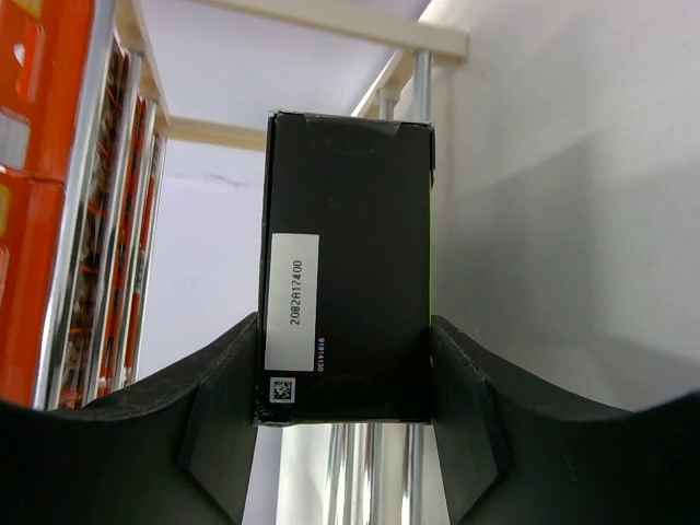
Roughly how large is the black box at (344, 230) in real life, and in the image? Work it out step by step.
Real size: about 9.0 cm
Opposite edges: (344, 420), (345, 117)
Apparent size = sqrt((345 - 344)^2 + (420 - 117)^2) = 303 px
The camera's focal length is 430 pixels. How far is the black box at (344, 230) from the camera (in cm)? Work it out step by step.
Depth = focal length * real size / apparent size = 430 * 9.0 / 303 = 12.8 cm
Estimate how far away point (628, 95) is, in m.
0.135
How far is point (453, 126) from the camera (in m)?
0.250
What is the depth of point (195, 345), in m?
0.824
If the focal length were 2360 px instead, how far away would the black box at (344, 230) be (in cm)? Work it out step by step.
Depth = focal length * real size / apparent size = 2360 * 9.0 / 303 = 70.1 cm
